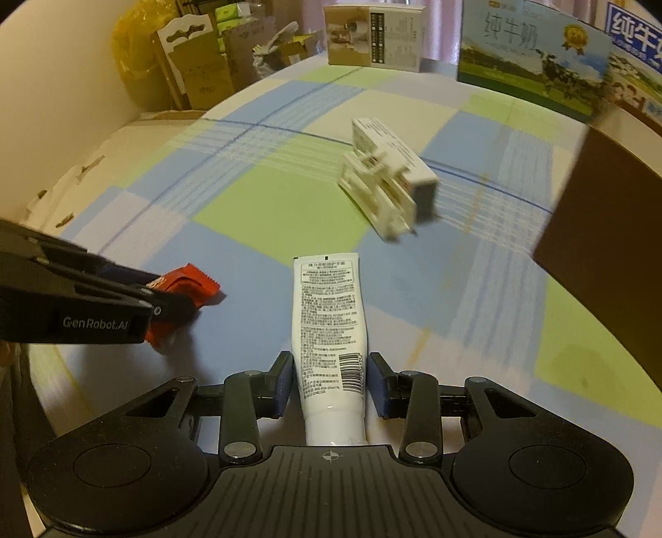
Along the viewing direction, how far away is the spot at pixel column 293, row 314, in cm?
The spot at pixel column 293, row 314 is at a depth of 16.5 centimetres.
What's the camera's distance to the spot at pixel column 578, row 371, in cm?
The spot at pixel column 578, row 371 sits 14.9 centimetres from the camera.
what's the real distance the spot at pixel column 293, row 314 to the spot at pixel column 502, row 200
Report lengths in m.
Straight-line distance, the spot at pixel column 293, row 314 to the spot at pixel column 502, row 200: 0.219 metres.
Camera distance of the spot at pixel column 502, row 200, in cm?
The estimated depth of the spot at pixel column 502, row 200 from the camera is 24.7 centimetres.
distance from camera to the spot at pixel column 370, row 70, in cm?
Along the camera's viewing axis, the spot at pixel column 370, row 70 is 47.1 centimetres out.
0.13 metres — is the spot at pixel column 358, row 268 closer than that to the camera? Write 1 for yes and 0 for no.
0
